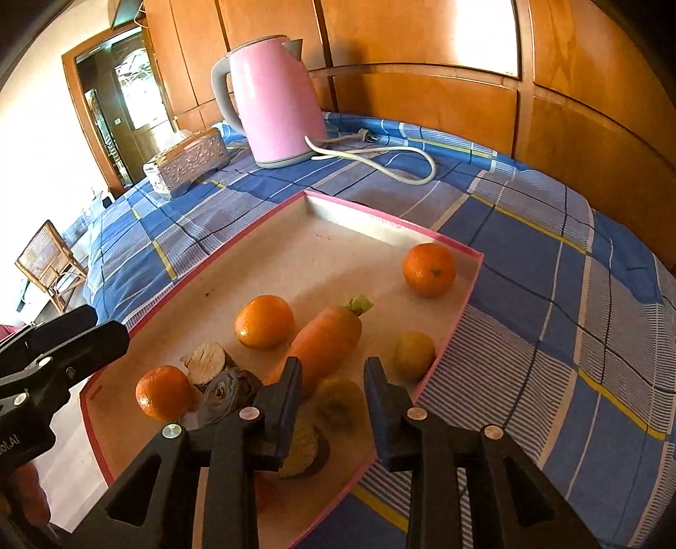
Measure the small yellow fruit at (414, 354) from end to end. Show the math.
Physical size ~ 2.7 cm
Endpoints: (409, 377), (420, 332)
Size in the image = sqrt((420 - 409)**2 + (377 - 332)**2) = 46 px
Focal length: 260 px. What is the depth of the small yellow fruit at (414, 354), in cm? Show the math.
Distance from the camera = focal length * physical size / size in the image = 260 * 2.7 / 46 = 15.3 cm
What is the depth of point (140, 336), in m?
0.172
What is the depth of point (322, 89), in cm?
44.6
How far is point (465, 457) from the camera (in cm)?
6.3
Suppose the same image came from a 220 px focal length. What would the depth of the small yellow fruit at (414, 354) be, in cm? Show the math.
Distance from the camera = focal length * physical size / size in the image = 220 * 2.7 / 46 = 12.9 cm
